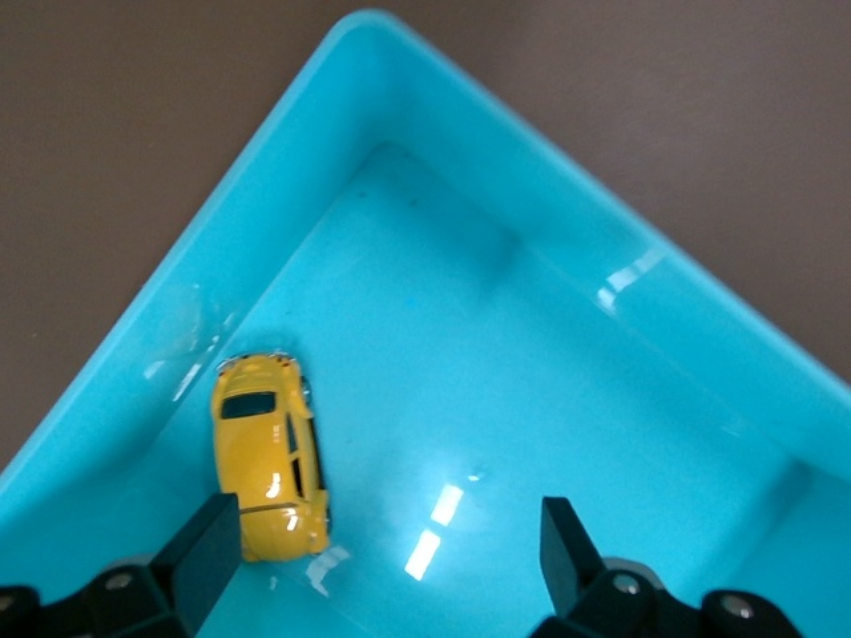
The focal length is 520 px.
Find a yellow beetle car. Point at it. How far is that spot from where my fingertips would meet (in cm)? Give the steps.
Where the fingertips would meet: at (394, 508), depth ≈ 16.4 cm
Yellow beetle car: at (263, 439), depth ≈ 23.8 cm
Ahead = object depth − fingertip depth = 23.8 − 16.4 = 7.4 cm
Right of the fingertips ≈ -6.6 cm
Down from the fingertips ≈ -0.5 cm
Total distance = √(ahead² + right² + down²) = √(7.4² + (-6.6)² + (-0.5)²) = 9.9 cm
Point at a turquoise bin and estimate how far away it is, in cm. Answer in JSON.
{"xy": [507, 344], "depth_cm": 27.4}
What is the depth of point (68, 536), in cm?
20.9
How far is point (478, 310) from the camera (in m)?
0.273
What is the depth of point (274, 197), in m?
0.207
